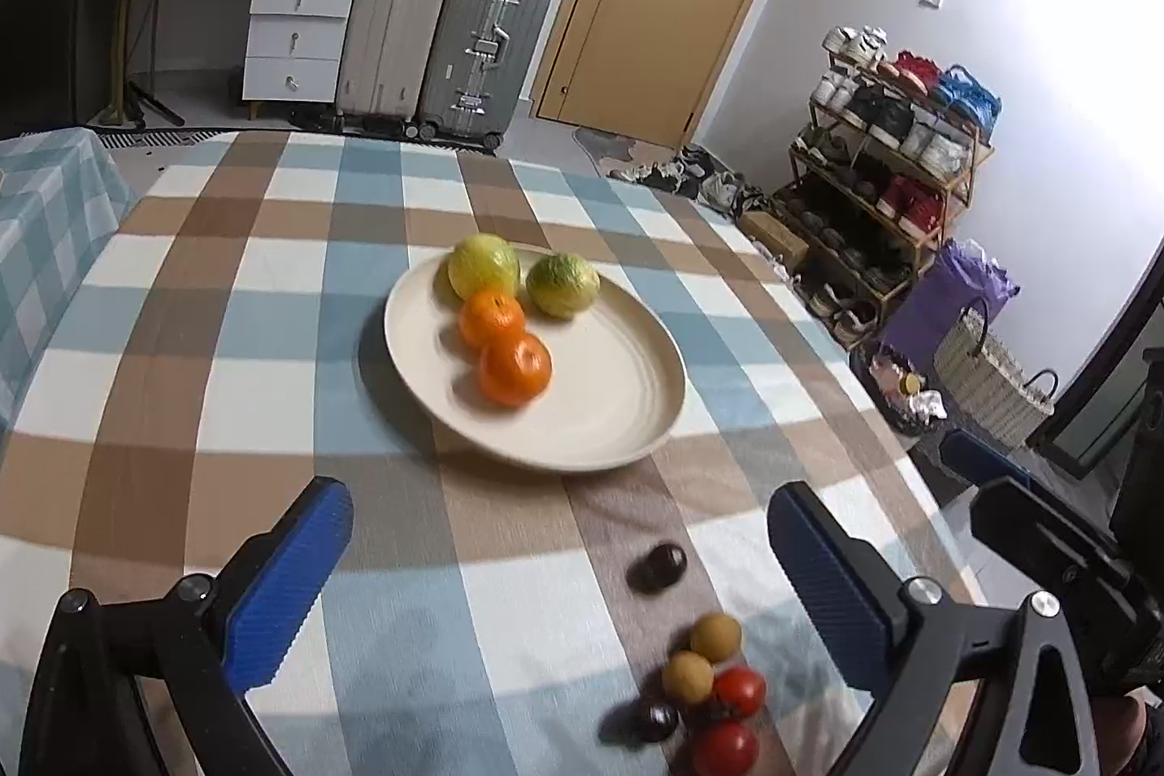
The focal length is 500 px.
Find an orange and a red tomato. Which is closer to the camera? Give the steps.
Orange: at (515, 364), depth: about 27.4 cm
Red tomato: at (736, 687), depth: about 17.8 cm
Compare the depths: 17.8 < 27.4
Answer: red tomato
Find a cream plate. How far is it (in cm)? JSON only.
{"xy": [614, 394], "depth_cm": 33.3}
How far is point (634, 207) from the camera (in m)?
0.60
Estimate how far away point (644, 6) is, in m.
1.99
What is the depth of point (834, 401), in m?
0.42
